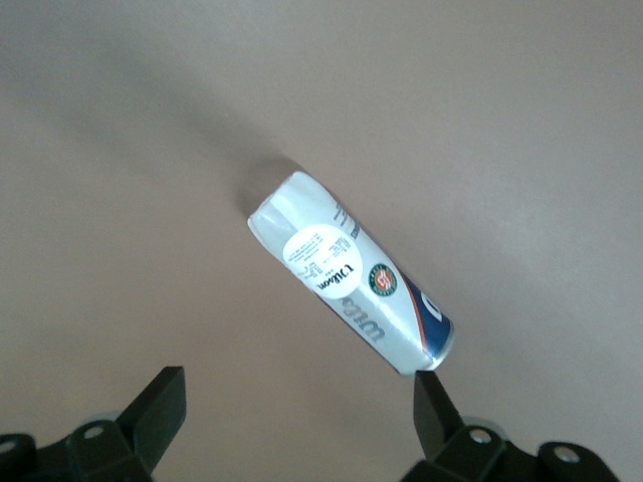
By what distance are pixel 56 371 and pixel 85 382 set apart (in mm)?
36

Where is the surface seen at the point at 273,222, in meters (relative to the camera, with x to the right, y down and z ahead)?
(-0.041, -0.019, 0.318)

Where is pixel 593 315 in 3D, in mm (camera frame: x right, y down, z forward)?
(286, 75, 412)

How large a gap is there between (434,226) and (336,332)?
6.16 inches

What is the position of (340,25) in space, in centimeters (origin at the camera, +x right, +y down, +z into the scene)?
(1.3, -18.8, 33.1)

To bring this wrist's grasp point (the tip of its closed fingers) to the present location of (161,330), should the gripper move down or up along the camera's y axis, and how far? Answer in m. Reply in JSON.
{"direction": "down", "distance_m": 0.034}

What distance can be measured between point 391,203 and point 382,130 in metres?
0.070

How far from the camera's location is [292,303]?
0.420 m

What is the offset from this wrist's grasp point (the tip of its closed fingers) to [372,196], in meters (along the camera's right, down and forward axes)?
(0.056, -0.110, 0.215)

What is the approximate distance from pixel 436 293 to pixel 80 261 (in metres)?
0.379

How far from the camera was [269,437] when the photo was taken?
48.1 centimetres

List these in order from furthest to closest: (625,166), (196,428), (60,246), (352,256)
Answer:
(196,428)
(60,246)
(625,166)
(352,256)

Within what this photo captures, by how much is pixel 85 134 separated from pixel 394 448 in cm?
49.0

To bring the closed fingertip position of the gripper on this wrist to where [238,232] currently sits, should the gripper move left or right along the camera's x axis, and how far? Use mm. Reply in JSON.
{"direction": "left", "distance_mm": 77}

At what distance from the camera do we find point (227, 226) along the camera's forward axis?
39.4 centimetres

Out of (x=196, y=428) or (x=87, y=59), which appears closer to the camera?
(x=87, y=59)

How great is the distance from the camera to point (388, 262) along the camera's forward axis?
35.0cm

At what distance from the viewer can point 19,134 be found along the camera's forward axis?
14.57 inches

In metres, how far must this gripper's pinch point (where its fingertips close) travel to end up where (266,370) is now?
0.301

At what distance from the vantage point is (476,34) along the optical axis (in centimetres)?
33.0

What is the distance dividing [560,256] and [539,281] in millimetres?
32

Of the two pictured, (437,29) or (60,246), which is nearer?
(437,29)

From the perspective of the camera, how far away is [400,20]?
32.8 cm

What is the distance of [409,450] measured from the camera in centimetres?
48.0

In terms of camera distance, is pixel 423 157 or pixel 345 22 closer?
pixel 345 22

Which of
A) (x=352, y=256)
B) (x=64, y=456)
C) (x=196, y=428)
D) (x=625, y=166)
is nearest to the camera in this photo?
(x=64, y=456)

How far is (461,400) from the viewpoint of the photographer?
0.453 m
